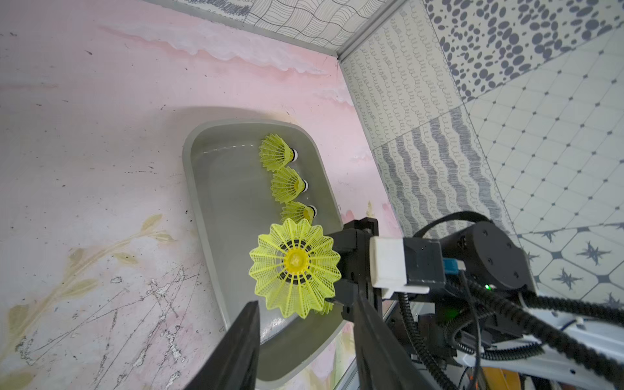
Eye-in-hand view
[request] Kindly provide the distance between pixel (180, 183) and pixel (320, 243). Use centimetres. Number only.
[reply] 25.4
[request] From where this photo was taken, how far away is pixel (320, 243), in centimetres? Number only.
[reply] 17.4
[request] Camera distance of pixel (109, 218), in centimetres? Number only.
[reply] 25.9
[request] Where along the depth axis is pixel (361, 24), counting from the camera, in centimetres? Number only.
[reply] 68.9
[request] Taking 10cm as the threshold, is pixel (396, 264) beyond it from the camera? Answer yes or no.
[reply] Yes
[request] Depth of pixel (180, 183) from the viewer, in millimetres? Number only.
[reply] 320
